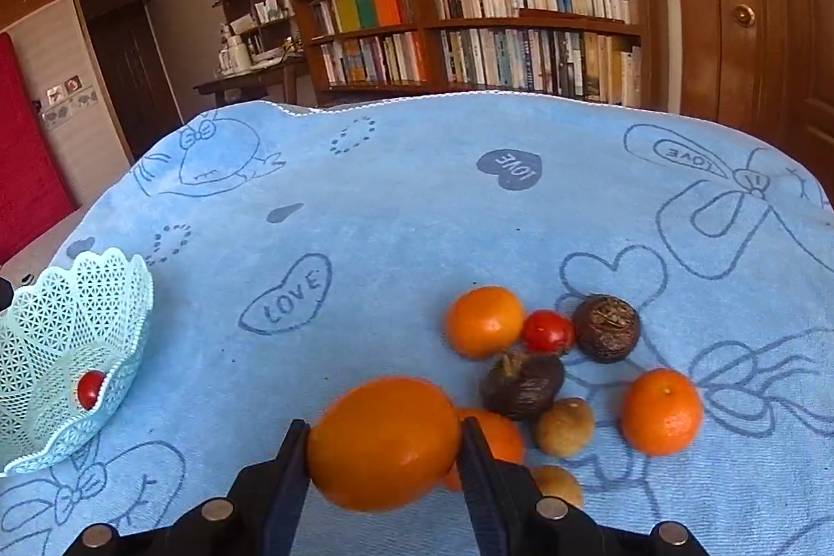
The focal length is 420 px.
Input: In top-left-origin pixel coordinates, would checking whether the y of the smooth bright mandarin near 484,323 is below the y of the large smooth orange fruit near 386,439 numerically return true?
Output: yes
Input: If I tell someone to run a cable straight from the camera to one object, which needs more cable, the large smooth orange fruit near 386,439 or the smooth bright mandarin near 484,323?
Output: the smooth bright mandarin
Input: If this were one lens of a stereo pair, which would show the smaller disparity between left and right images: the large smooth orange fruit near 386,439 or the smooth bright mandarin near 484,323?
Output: the smooth bright mandarin
